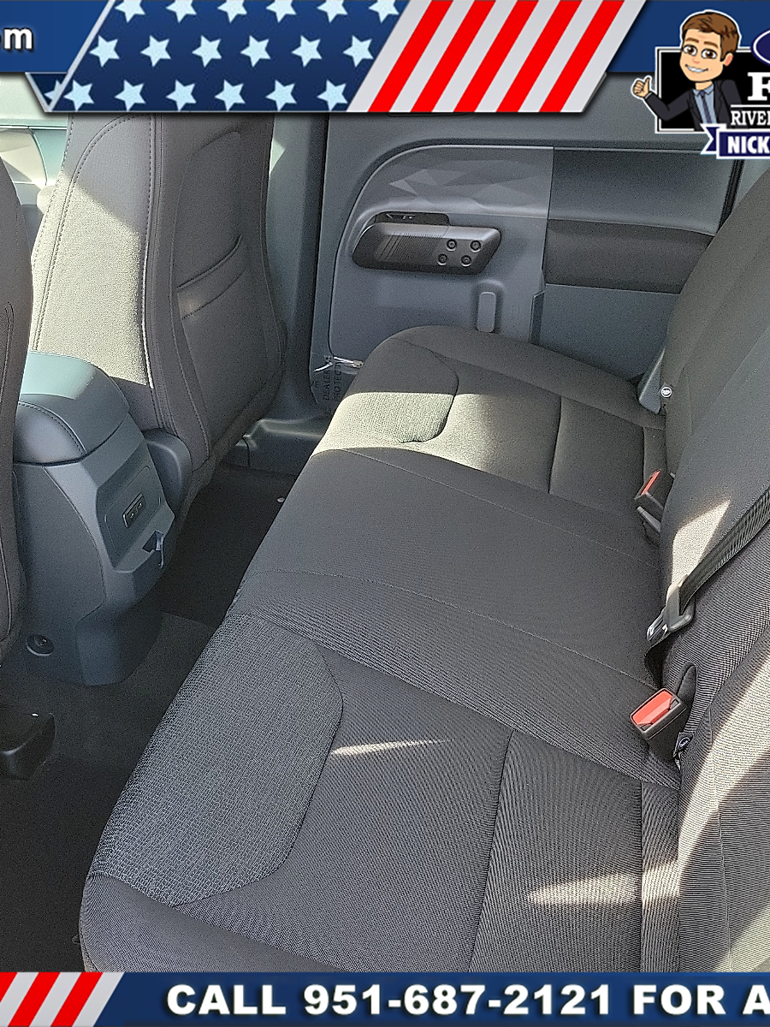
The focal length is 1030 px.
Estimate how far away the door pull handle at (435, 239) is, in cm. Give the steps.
Edges: (359, 238), (499, 245)
Physical size ≈ 23.8 cm
Size in pixels = √((499 − 359)² + (245 − 238)²) = 140 px
Depth = focal length × physical size / size in pixels = 1030 × 23.8 / 140 = 175.1 cm
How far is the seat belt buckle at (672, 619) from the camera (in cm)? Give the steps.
Edges: (645, 637), (693, 604)
Physical size ≈ 6.5 cm
Size in pixels = √((693 − 645)² + (637 − 604)²) = 58 px
Depth = focal length × physical size / size in pixels = 1030 × 6.5 / 58 = 115.4 cm
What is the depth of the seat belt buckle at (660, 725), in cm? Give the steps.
Edges: (631, 715), (674, 750)
Physical size ≈ 5.5 cm
Size in pixels = √((674 − 631)² + (750 − 715)²) = 55 px
Depth = focal length × physical size / size in pixels = 1030 × 5.5 / 55 = 103.0 cm
